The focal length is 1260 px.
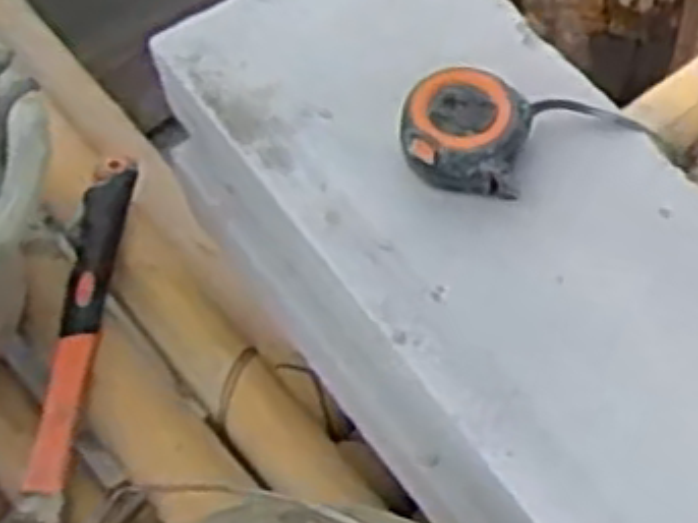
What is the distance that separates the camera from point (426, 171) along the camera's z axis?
69.1cm

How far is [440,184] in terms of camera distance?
693 mm

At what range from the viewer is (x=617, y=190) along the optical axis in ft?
2.344

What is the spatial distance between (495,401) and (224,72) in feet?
0.874

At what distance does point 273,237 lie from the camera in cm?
79.4

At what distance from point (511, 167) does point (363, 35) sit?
0.475 ft

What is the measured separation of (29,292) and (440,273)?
1.041 ft

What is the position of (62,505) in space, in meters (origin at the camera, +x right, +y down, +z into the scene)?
(-0.164, 0.143, 0.812)

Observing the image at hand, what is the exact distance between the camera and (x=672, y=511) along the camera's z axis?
62.4 cm

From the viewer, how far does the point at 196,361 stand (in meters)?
0.916

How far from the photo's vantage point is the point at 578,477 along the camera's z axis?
639mm

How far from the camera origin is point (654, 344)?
67.3 centimetres

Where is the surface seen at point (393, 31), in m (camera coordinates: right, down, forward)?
(0.029, -0.143, 0.782)

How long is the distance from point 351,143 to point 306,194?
42 millimetres

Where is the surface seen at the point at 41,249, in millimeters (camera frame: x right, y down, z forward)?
(-199, -10, 898)

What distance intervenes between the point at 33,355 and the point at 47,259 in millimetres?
64

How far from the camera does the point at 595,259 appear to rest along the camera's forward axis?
0.696m
